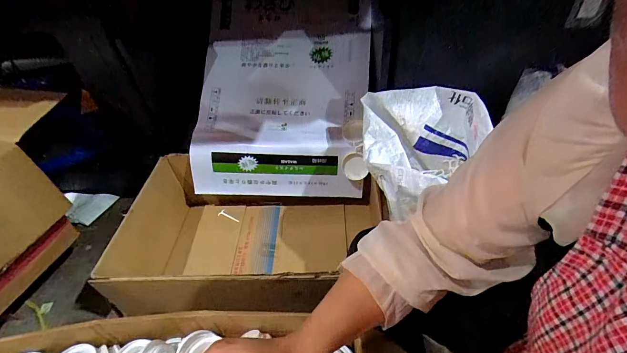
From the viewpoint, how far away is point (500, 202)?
28.6cm

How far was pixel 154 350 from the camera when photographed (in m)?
0.537

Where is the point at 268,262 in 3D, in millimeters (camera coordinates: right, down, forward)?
(-144, 277, 1012)

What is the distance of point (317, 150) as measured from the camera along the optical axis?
1.040m

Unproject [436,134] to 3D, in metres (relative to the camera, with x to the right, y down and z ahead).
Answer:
(0.350, -0.119, 0.891)

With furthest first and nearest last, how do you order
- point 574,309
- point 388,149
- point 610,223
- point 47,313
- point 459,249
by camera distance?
point 47,313 > point 388,149 > point 459,249 > point 574,309 > point 610,223

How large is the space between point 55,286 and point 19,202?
1.346 feet

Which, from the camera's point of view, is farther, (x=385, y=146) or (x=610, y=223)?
(x=385, y=146)

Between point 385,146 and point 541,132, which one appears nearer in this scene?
point 541,132

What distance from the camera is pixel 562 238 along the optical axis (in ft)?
0.775

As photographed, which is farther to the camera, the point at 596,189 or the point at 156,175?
the point at 156,175

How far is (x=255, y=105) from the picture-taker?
109.9 cm

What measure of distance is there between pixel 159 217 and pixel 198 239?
212 millimetres

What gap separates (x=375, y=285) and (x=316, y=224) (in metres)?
0.796

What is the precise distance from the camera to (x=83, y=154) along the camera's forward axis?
119.4cm

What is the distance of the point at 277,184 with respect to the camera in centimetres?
107.9

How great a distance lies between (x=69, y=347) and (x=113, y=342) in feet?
0.244

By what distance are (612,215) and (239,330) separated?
0.566m

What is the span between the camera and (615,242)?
0.197m

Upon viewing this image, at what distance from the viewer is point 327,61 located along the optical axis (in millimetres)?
1253

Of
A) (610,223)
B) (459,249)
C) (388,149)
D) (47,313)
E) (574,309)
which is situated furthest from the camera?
(47,313)

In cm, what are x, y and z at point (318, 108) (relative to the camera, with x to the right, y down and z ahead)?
(2.0, -25.5, 116.7)

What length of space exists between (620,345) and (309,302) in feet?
2.011
